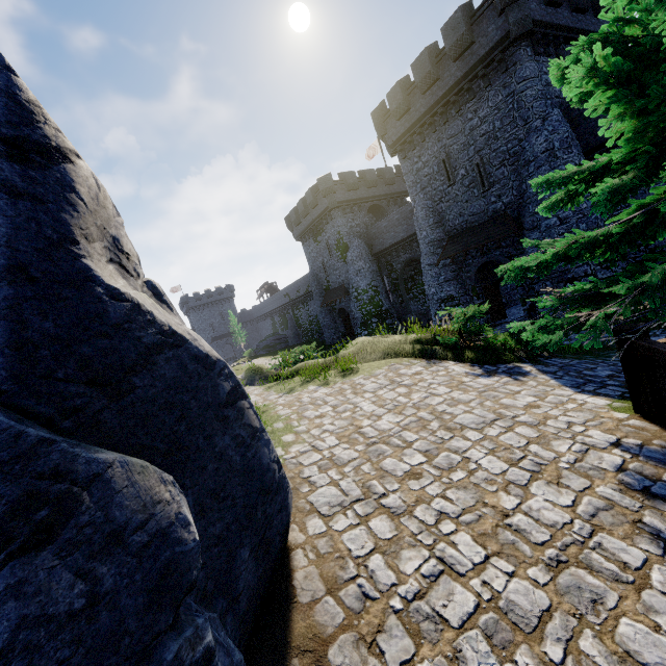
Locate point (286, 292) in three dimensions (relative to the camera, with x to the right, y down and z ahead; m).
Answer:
(-8.20, -7.09, 58.94)

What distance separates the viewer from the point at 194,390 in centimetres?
231

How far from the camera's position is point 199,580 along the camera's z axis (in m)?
2.12

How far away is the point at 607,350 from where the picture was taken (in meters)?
11.2

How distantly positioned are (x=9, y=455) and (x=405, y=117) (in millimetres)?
26796

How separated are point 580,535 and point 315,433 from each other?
13.3 feet

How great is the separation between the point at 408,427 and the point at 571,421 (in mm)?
2471

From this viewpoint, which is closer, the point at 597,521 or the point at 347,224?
the point at 597,521

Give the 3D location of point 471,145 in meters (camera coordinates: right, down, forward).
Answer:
(8.25, -11.15, 19.77)

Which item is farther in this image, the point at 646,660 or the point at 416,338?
the point at 416,338

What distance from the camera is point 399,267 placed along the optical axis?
33281mm

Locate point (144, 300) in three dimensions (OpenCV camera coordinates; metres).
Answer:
(-1.23, -0.21, 2.16)

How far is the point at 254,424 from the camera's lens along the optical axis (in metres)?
2.87

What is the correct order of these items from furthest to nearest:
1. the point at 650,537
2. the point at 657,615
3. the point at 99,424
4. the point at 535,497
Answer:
the point at 535,497 > the point at 650,537 > the point at 657,615 > the point at 99,424

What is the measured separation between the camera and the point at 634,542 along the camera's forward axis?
10.3 feet

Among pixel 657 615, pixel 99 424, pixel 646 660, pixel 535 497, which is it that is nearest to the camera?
pixel 99 424

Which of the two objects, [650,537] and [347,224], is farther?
[347,224]

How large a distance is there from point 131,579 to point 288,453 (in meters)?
4.28

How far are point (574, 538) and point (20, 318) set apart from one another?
184 inches

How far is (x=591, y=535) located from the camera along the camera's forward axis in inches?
129

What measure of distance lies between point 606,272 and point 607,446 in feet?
50.7

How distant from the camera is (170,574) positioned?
1.62 m

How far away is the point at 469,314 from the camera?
31.4ft
